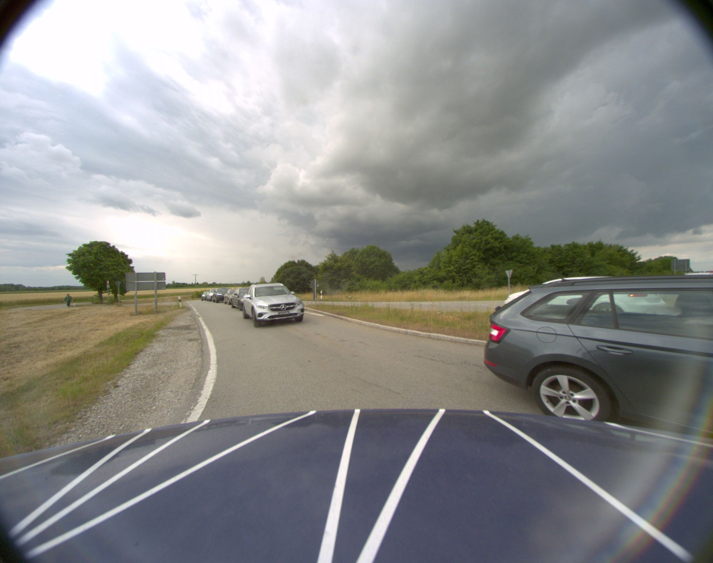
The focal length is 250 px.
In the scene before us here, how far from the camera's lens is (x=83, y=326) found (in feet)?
43.9

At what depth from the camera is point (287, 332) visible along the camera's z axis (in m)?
8.76

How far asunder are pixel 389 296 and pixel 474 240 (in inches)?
614

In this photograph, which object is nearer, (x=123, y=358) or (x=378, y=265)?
(x=123, y=358)

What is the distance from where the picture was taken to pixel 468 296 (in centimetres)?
2189

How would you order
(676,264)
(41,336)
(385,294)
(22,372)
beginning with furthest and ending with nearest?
(676,264), (385,294), (41,336), (22,372)

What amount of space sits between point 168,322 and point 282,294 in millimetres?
6037

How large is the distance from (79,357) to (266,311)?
15.8 ft

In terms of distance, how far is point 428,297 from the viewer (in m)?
22.0

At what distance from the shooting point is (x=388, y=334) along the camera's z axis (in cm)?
744

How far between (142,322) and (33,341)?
4594 mm

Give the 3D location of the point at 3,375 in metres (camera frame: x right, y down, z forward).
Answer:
(-7.80, 2.01, 5.52)

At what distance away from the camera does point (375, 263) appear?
38889 mm

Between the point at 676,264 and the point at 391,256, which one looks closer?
the point at 391,256

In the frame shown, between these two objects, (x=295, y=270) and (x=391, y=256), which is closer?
(x=391, y=256)

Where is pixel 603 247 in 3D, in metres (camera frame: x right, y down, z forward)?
(40.42, -6.06, 41.18)

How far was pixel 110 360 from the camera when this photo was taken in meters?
6.25

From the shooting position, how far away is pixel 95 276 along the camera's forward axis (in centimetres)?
3160

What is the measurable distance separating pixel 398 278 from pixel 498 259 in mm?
12702

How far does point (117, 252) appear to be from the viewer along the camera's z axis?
3458 cm

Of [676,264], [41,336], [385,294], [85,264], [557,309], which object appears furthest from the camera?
[676,264]

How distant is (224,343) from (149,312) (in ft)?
47.5

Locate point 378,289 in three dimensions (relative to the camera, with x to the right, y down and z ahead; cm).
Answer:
(272, 71, 3291)
